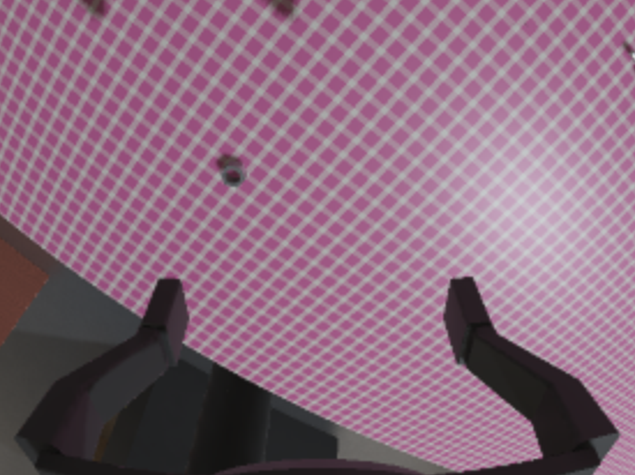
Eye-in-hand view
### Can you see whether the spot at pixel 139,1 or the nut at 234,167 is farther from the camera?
The nut at 234,167.

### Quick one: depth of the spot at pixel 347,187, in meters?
0.280 m.

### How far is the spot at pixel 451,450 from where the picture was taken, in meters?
0.437 m.

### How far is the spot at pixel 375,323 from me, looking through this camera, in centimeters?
33.9 cm.

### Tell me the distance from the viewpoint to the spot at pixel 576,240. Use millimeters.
297 mm.

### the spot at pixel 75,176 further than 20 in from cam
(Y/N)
N.

